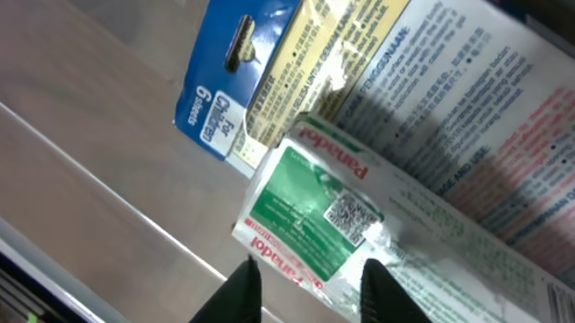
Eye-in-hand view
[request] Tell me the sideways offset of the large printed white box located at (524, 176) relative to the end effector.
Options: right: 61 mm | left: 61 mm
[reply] right: 61 mm
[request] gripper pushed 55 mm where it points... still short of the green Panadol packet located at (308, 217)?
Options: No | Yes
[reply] No
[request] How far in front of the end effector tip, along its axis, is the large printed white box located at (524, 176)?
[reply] 24 mm.
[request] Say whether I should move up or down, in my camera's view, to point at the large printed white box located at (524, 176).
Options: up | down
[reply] up
